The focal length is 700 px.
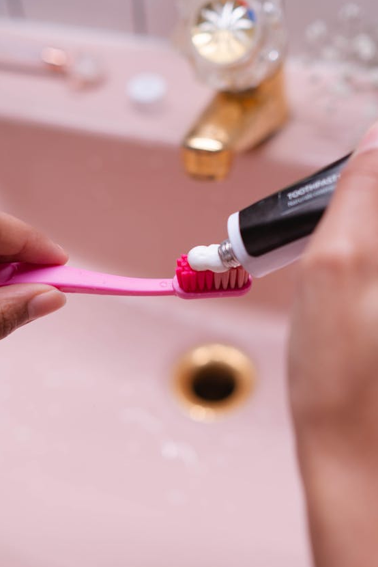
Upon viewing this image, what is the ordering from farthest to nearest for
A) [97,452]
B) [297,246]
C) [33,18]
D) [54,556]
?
[33,18]
[97,452]
[54,556]
[297,246]

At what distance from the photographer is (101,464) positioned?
1.80 feet

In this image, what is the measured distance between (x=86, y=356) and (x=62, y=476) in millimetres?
117

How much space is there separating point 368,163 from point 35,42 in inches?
19.6

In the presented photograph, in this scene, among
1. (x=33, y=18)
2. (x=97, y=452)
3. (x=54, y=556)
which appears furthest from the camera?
(x=33, y=18)

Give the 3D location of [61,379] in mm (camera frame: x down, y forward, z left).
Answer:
(82, 604, 109)

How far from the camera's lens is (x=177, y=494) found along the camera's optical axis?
544 millimetres

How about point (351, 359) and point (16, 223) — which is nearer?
point (351, 359)

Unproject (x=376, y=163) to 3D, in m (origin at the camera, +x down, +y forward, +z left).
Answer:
(-0.05, 0.28, -0.07)

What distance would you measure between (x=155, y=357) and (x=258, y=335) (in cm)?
10

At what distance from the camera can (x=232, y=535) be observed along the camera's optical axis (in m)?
0.50

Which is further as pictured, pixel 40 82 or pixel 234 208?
pixel 40 82

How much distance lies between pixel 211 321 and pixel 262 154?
17 cm

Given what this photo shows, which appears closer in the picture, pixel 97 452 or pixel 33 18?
pixel 97 452

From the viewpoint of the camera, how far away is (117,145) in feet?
1.93

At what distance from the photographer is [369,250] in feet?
0.80

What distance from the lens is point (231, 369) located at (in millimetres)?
632

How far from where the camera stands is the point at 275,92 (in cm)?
55

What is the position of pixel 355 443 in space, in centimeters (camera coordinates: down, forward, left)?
(5, 24, -6)

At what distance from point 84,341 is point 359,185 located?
39 cm

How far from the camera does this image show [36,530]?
1.59ft

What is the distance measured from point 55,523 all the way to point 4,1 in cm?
50

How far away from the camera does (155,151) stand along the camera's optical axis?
0.57 meters
